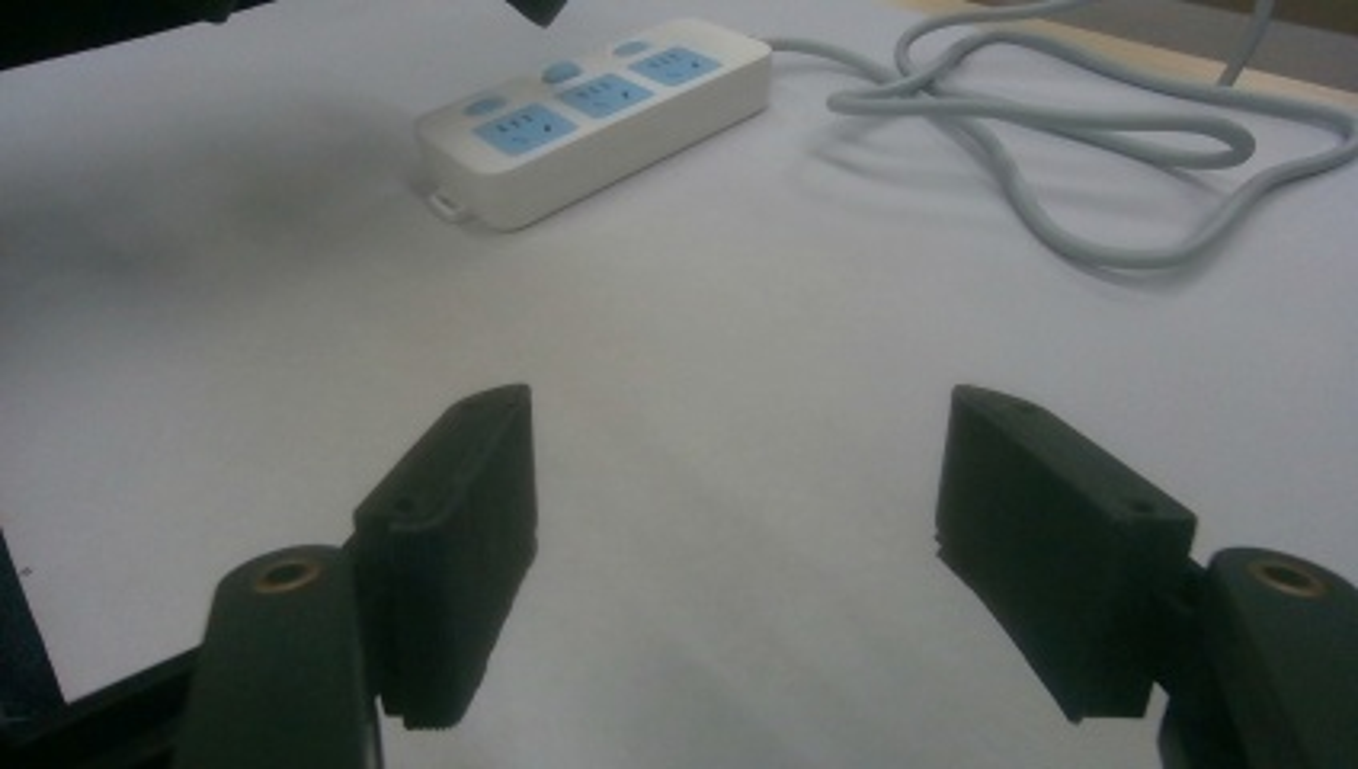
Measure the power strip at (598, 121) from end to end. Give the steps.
Actual size ≈ 16.0 cm
Edge pixels: (438, 184), (769, 54)
Size in pixels = √((769 - 438)² + (184 - 54)²) = 356 px
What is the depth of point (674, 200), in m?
0.293
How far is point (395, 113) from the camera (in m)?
0.354
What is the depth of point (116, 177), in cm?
32.4
